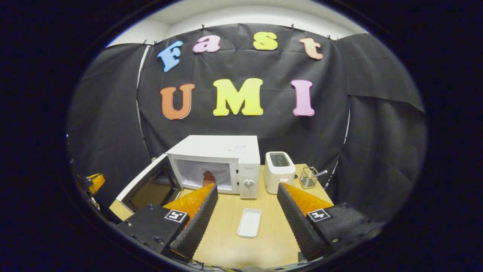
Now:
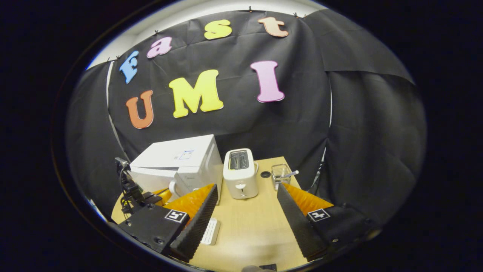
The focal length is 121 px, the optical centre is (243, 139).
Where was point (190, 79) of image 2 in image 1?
[236, 83]
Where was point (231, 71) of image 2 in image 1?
[273, 84]
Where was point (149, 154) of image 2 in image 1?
[193, 144]
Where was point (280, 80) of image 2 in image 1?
[313, 98]
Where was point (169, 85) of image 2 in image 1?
[214, 84]
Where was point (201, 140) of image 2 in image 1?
[248, 139]
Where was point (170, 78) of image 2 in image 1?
[216, 77]
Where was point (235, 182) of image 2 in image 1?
[279, 176]
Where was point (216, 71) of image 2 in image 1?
[260, 81]
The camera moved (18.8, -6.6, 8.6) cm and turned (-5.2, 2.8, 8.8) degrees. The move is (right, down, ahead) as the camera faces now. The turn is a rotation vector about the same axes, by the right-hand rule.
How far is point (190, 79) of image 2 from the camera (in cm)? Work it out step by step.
Same point in image 1: (236, 83)
Lens distortion: too large to triangulate
Estimated depth: about 66.5 cm
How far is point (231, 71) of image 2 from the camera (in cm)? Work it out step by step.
Same point in image 1: (273, 84)
Lens distortion: too large to triangulate
Estimated depth: about 66.1 cm
